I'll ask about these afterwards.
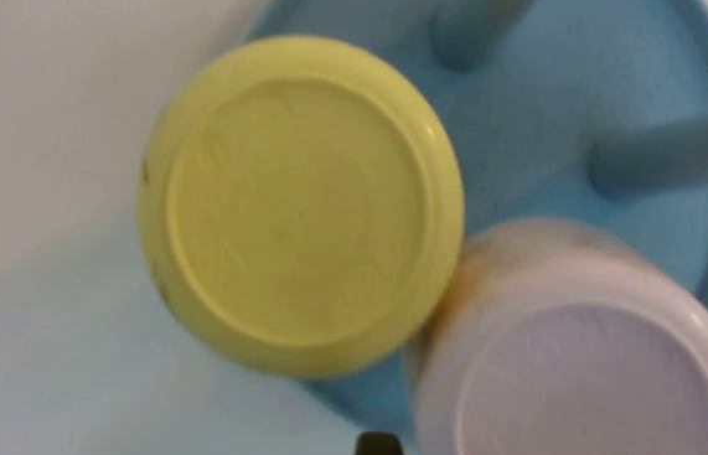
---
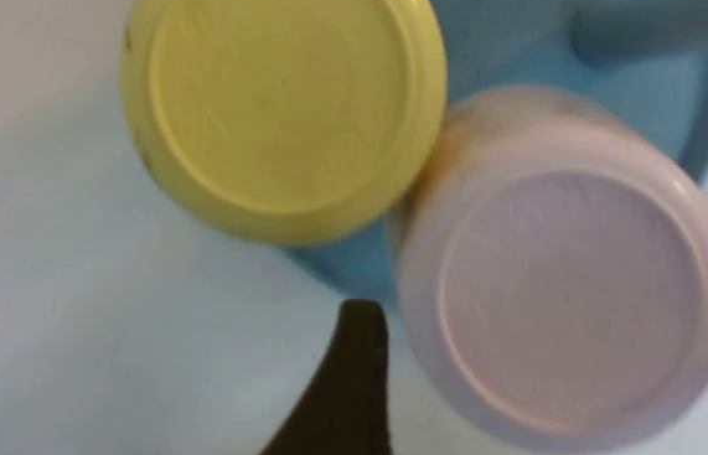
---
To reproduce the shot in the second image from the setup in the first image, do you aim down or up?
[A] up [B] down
B
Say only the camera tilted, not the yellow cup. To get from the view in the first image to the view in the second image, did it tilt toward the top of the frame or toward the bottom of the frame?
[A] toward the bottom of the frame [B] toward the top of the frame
A
